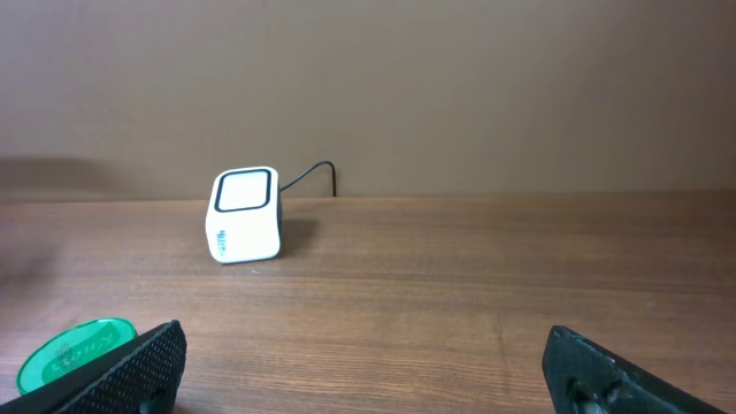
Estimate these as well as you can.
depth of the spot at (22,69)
roughly 23.8 inches
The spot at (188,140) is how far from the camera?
roughly 24.9 inches
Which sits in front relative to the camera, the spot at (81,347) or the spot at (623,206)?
the spot at (81,347)
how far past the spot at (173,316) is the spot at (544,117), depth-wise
roughly 6.1 inches
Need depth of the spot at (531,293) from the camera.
roughly 15.2 inches
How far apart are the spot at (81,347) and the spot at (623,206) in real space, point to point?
roughly 25.6 inches
